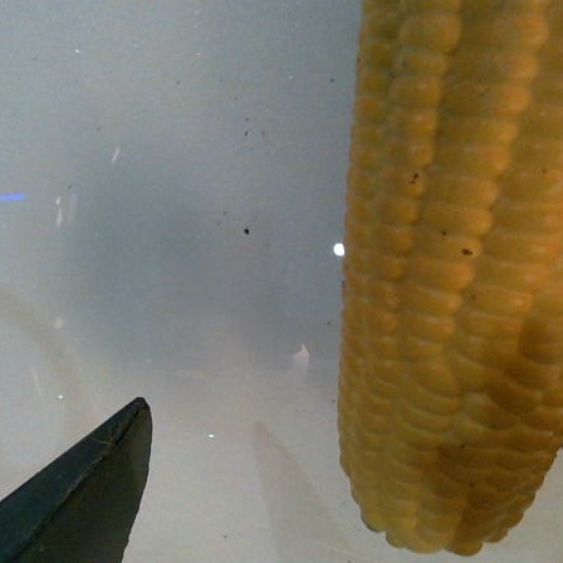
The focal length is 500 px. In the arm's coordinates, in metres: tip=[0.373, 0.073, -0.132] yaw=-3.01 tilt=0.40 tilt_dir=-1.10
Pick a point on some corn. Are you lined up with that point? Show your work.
Corn: at (520, 126)
Going straight down, the gripper lands at: (355, 419)
Error right in the picture ≈ 0.020 m
Error up in the picture ≈ 0.050 m
Picture right, in the arm's axes = (cos(yaw), sin(yaw)) = (cos(-3.01), sin(-3.01)) = (-0.991, -0.131)
Picture up, in the arm's axes = (-sin(yaw), cos(yaw)) = (0.131, -0.991)
Move = error right × picture right + error up × picture up = 0.020 × (-0.991, -0.131) + 0.050 × (0.131, -0.991) = (-0.013, -0.052) m
New position = tip + move = (0.373, 0.073) + (-0.013, -0.052) = (0.360, 0.021) m
Length of the move = √((-0.013)² + (-0.052)²) = 0.054 m
Lined up (within 0.02 m)? 0.054 ≥ 0.02, so no
